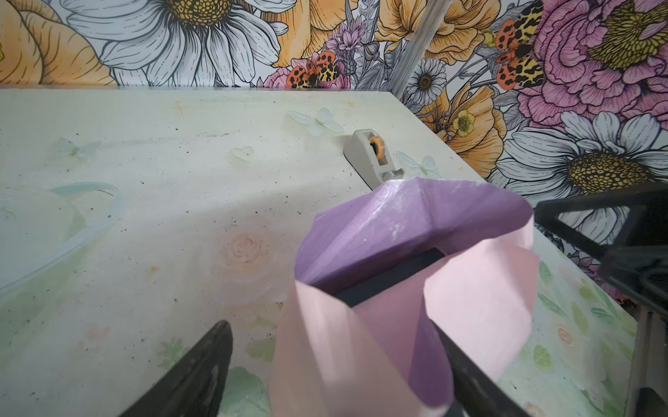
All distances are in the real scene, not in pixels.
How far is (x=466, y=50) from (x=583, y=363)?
638mm

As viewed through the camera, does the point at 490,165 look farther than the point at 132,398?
Yes

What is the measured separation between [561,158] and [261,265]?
2.131 ft

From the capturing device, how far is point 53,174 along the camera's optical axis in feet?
0.858

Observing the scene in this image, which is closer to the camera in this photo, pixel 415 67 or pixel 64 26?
pixel 64 26

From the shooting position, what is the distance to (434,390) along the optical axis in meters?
0.070

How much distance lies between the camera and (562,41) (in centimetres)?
47.0

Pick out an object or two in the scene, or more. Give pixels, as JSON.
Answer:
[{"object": "dark navy gift box", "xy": [394, 280]}]

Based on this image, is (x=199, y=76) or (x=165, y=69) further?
(x=199, y=76)

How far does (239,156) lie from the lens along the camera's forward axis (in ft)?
1.198

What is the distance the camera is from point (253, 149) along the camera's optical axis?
384 mm

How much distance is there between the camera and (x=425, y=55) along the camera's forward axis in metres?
0.689

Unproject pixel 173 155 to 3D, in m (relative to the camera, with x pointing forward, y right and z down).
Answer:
(0.328, -0.212, -0.059)

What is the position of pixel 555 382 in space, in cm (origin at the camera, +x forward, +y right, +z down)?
(29.5, 28.9, 21.4)

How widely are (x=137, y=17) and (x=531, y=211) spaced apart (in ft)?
1.754

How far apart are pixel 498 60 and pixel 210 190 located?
68.4cm

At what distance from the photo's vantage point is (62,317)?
192 mm

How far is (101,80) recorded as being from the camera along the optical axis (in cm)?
38.8
